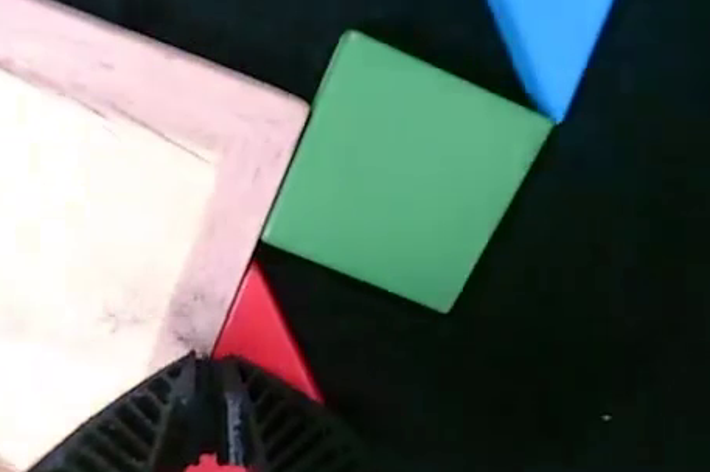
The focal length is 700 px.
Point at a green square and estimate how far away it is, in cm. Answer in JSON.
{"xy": [414, 159], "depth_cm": 11.2}
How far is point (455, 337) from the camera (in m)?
0.134
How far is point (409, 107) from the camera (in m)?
0.109
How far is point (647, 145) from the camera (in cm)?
12.1
